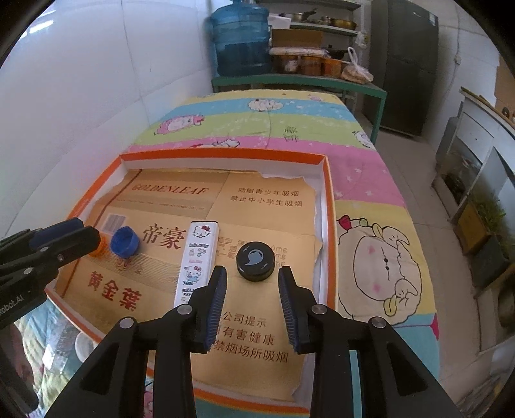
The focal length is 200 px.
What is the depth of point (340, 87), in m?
0.664
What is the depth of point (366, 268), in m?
0.149
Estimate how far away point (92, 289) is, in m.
0.142
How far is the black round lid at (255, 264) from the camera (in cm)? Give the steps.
Actual size: about 3.0 cm
Endpoints: (255, 241), (255, 281)
Size in pixels = 281 - 241 = 40 px
Depth = focal length * actual size / size in pixels = 200 * 3.0 / 40 = 15.0 cm
